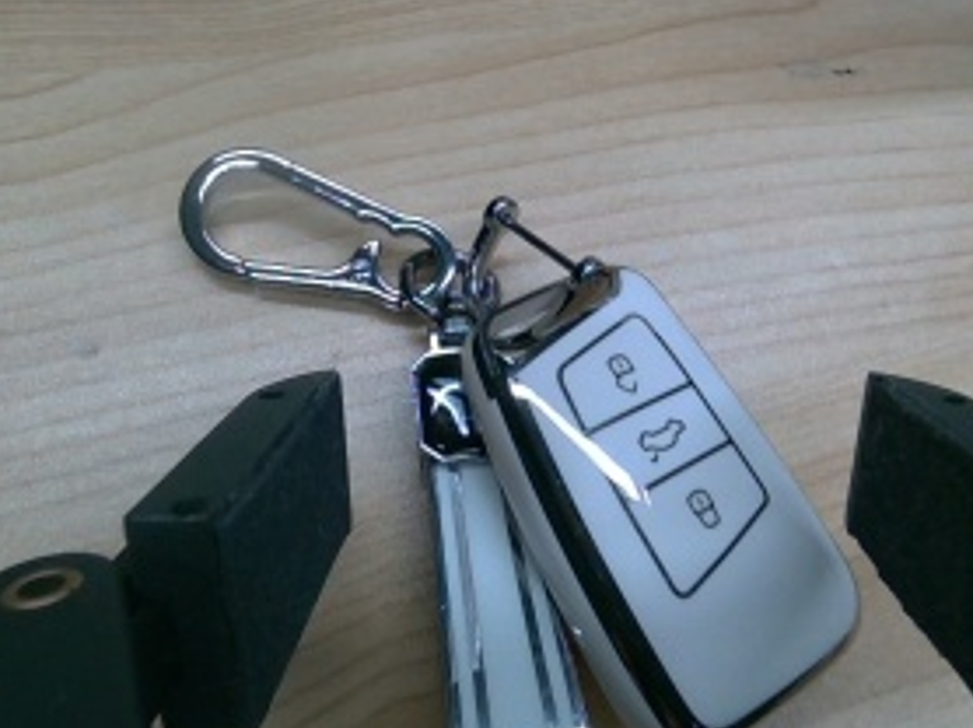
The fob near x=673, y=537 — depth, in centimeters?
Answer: About 9.9 centimeters.
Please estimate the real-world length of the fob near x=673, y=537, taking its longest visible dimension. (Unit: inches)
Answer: About 2.5 inches.
